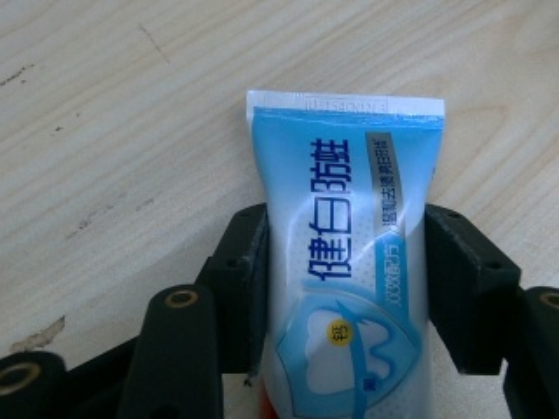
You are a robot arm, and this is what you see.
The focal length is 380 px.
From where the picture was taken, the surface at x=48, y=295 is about 11.5 cm away.
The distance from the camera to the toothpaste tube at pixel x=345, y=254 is 7.9 cm.
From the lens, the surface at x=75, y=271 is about 11.6 cm away.
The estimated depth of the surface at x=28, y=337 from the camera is 11.3 cm.
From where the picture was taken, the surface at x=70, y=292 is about 11.5 cm away.
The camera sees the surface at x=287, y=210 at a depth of 8.5 cm.
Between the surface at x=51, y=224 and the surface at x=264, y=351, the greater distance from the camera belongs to the surface at x=51, y=224.
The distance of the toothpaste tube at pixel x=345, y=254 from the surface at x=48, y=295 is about 9.0 cm.
